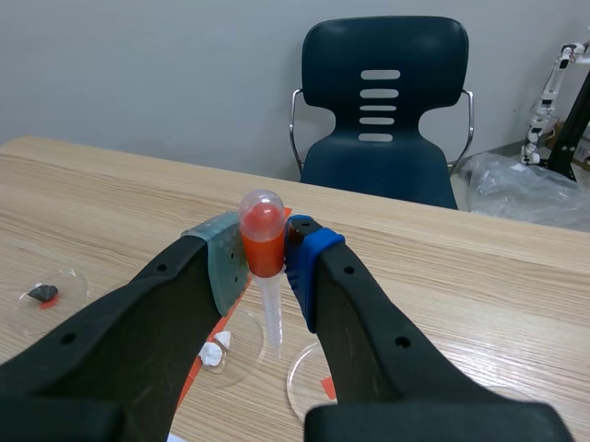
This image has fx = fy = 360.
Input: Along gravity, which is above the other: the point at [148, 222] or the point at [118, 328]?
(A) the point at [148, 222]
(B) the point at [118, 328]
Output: B
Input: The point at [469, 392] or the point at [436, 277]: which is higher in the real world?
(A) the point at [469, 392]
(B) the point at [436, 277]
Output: A
